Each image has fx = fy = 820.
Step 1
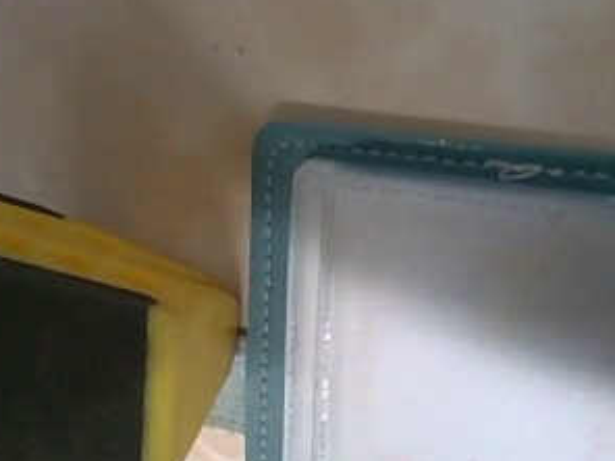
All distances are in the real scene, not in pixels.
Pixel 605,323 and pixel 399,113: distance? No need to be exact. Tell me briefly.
Just about 4 centimeters.
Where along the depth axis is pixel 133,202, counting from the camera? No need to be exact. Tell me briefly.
16 centimeters or so.
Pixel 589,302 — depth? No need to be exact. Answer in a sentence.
That's 11 centimeters.
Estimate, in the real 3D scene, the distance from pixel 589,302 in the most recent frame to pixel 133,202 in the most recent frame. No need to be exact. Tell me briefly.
About 9 centimeters, straight-line.
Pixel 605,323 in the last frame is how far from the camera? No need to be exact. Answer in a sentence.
Pixel 605,323 in the last frame sits about 11 centimeters away.
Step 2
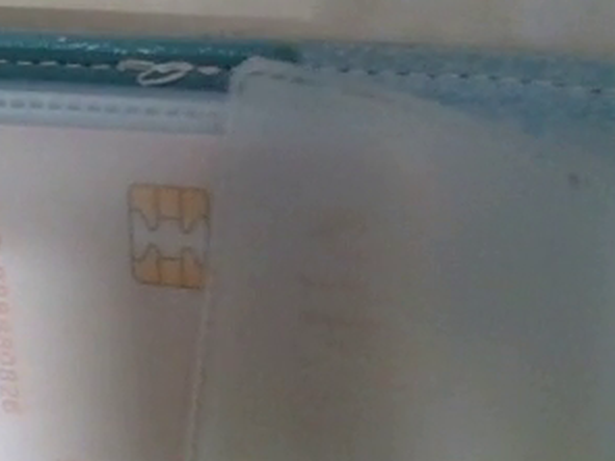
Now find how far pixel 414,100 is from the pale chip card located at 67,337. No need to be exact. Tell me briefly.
About 5 centimeters.
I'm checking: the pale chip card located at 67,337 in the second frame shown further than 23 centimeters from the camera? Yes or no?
No.
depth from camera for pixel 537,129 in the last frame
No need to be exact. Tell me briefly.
Close to 8 centimeters.
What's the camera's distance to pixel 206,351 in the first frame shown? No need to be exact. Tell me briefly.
Close to 14 centimeters.
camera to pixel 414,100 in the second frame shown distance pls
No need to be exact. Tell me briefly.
About 8 centimeters from the camera.
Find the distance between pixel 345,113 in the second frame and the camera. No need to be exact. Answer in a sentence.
Its depth is about 8 centimeters.
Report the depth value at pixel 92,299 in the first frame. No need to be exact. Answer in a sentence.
It's about 11 centimeters away.
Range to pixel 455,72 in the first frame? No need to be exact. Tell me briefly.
Somewhere near 13 centimeters.
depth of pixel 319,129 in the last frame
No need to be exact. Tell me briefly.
8 centimeters or so.
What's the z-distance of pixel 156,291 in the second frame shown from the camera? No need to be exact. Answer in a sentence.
The camera is 9 centimeters from pixel 156,291 in the second frame shown.
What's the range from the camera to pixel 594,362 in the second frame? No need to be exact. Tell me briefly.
Approximately 8 centimeters.
